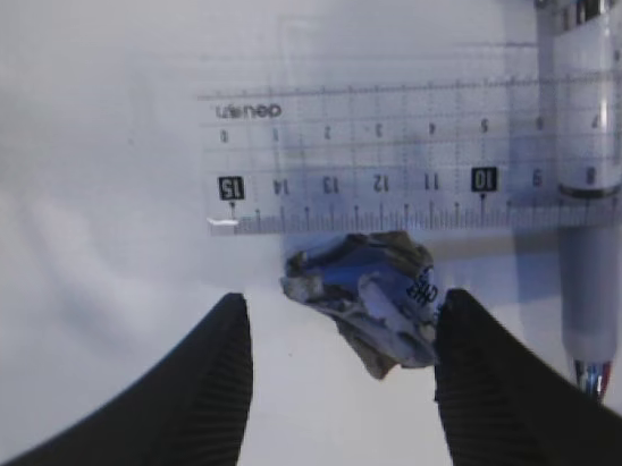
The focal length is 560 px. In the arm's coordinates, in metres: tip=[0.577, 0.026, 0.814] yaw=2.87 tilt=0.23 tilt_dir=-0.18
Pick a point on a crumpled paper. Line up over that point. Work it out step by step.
Crumpled paper: at (366, 297)
Spot straight below the gripper: (339, 306)
Gap right in the picture ~ 0.006 m
Gap up in the picture ~ 0.005 m
Picture right, in the arm's axes = (cos(yaw), sin(yaw)) = (cos(2.87), sin(2.87)) = (-0.963, 0.268)
Picture up, in the arm's axes = (-sin(yaw), cos(yaw)) = (-0.268, -0.963)
Move = gap right * picture right + gap up * picture up = 0.006 * (-0.963, 0.268) + 0.005 * (-0.268, -0.963) = (-0.007, -0.003) m
Goal = tip + move = (0.577, 0.026) + (-0.007, -0.003) = (0.570, 0.023) m
Distance to move = sqrt((-0.007)**2 + (-0.003)**2) = 0.008 m
Lined up already (within 0.02 m)? 0.008 < 0.02, so yes
